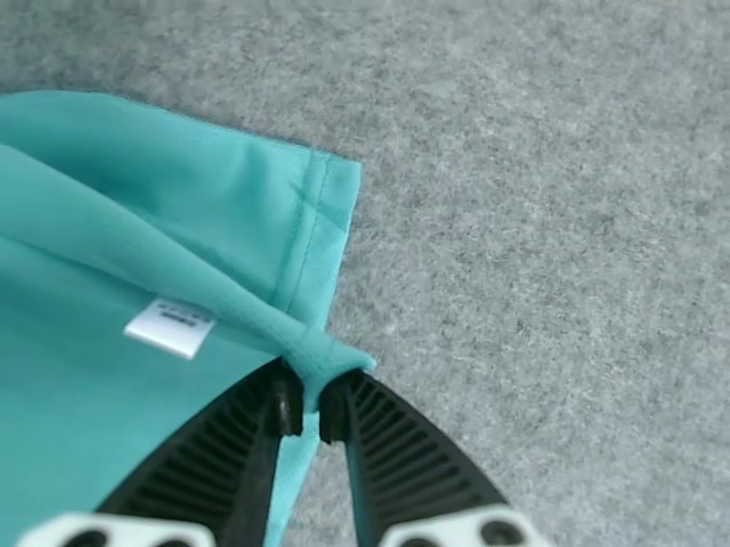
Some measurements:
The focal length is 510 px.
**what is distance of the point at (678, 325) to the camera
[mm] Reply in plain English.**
From the viewpoint of this photo, the point at (678, 325) is 196 millimeters away.

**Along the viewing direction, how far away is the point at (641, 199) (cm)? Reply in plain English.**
In this image, the depth of the point at (641, 199) is roughly 20.0 centimeters.

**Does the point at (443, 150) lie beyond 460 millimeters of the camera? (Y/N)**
N

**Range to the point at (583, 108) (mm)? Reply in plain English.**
Along the camera's viewing axis, the point at (583, 108) is 201 millimeters out.

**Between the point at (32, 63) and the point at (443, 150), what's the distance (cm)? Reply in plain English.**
Straight-line distance, the point at (32, 63) to the point at (443, 150): 13.7 centimeters.

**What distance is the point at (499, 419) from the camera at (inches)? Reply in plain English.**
From where the picture was taken, the point at (499, 419) is about 7.0 inches away.

